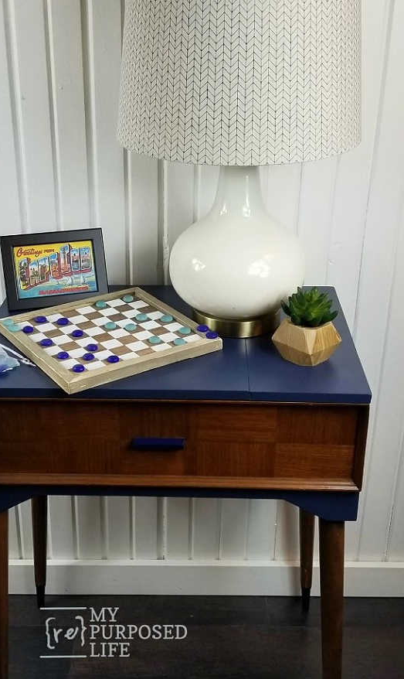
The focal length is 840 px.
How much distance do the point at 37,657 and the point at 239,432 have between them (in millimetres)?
792

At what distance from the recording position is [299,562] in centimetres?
192

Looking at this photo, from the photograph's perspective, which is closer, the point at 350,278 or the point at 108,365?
the point at 108,365

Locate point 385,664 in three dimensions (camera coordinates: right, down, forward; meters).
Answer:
(0.39, 0.68, 1.76)

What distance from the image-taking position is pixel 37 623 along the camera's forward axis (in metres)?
1.85

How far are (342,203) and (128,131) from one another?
51cm

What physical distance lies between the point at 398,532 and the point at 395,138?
88 cm

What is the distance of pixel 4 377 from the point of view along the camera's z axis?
4.31ft

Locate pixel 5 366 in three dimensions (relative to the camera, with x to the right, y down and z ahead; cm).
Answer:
(-31, 4, 132)

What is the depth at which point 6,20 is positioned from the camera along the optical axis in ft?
4.89

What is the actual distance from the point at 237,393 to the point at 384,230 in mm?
557

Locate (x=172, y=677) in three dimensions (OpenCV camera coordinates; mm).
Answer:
(-60, 692, 1717)

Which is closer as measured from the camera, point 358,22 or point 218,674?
point 358,22

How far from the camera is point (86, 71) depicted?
1.53 meters

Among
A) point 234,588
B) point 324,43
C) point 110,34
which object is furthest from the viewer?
point 234,588

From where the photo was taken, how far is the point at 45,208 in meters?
1.62

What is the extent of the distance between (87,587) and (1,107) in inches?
42.2

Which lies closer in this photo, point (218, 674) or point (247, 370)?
point (247, 370)

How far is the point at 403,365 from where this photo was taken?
1.75 meters

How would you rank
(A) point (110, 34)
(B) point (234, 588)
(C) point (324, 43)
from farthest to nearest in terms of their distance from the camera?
(B) point (234, 588) → (A) point (110, 34) → (C) point (324, 43)

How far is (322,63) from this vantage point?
119cm

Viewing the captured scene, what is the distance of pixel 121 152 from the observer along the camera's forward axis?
1.58 metres

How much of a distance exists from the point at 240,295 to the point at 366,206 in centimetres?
41
